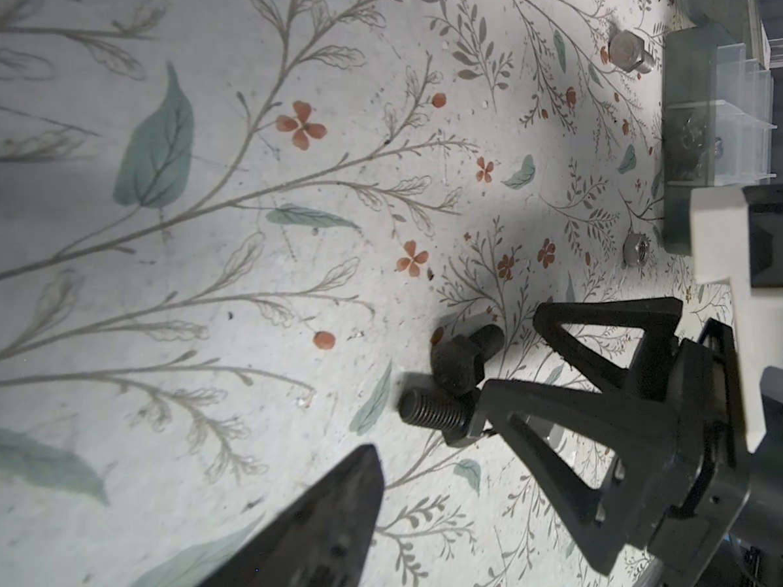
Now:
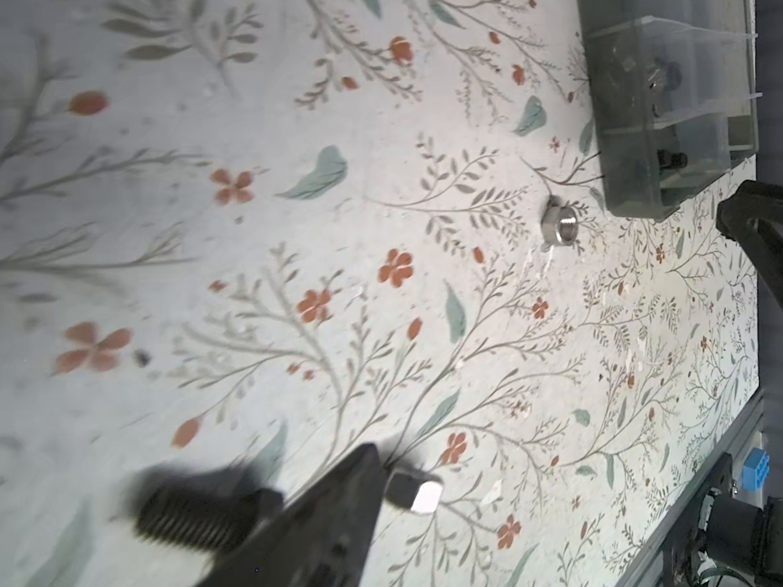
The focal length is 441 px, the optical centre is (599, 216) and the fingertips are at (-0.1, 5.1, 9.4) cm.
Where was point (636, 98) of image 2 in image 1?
[702, 160]
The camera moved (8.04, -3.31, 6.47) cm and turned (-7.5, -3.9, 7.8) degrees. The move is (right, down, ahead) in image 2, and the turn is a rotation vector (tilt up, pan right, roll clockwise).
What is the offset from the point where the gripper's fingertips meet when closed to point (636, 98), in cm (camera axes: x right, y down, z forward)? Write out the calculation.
In image 1: (702, 160)
Lens distortion: small
Without the rotation = (702, 160) rotated by (7.5, 3.9, -7.8) degrees = (724, 82)
Shift in x = 724 − 636 = 88 px
Pixels from centre = 724 − 599 = 125 px
Depth = (focal length × move right − pixels from centre × move ahead) ÷ shift = (441 × 8.04 − 125 × 6.47) ÷ 88 = (3545.64 − 808.75) ÷ 88 = 2736.89 ÷ 88 = 31.1 cm
Right of the camera ≈ 2.6 cm
Down from the camera ≈ -7.8 cm
From the fingertips = (right, down, depth) − fingertips = (2.6, -7.8, 31.1) − (-0.1, 5.1, 9.4) = (2.7, -12.9, 21.7) cm
Would the fingertips close on that exact spot? no
